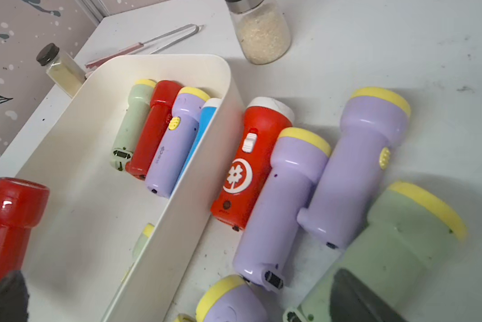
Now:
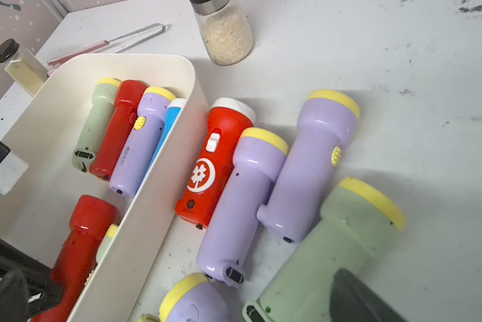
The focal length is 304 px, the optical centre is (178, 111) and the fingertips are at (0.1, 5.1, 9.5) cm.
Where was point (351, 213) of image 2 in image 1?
[403, 219]
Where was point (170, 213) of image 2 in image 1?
[206, 214]
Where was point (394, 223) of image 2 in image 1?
[453, 231]
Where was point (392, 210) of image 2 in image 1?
[451, 217]
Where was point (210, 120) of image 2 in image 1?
[246, 120]
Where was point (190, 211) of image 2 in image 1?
[226, 212]
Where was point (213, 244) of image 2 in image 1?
[251, 246]
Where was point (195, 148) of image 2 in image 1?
[231, 148]
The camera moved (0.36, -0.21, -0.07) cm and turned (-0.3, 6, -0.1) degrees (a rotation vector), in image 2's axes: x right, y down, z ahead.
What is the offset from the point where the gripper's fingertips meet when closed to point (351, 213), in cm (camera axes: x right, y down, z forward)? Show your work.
Same point in image 1: (403, 219)
Lens distortion: small
Without the rotation = (403, 219) rotated by (0.3, -6, 0.1) degrees = (357, 210)
Disparity in x = 357 - 351 = 6 px, too small to triangulate
Estimated depth ≈ 20.0 cm
Right of the camera ≈ 11.4 cm
Down from the camera ≈ 6.2 cm
Offset = (right, down, depth) - fingertips = (11.4, 6.2, 20.0) - (0.1, 5.1, 9.5) = (11.3, 1.1, 10.5) cm
Would the fingertips close on that exact spot? no
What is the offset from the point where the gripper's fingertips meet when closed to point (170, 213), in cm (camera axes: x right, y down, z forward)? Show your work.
Same point in image 1: (206, 214)
Lens distortion: small
Without the rotation = (206, 214) rotated by (0.3, -6, 0.1) degrees = (174, 212)
Disparity in x = 174 - 170 = 4 px, too small to triangulate
Estimated depth ≈ 28.6 cm
Right of the camera ≈ -0.7 cm
Down from the camera ≈ 8.9 cm
Offset = (right, down, depth) - fingertips = (-0.7, 8.9, 28.6) - (0.1, 5.1, 9.5) = (-0.8, 3.8, 19.1) cm
Would the fingertips close on that exact spot? no
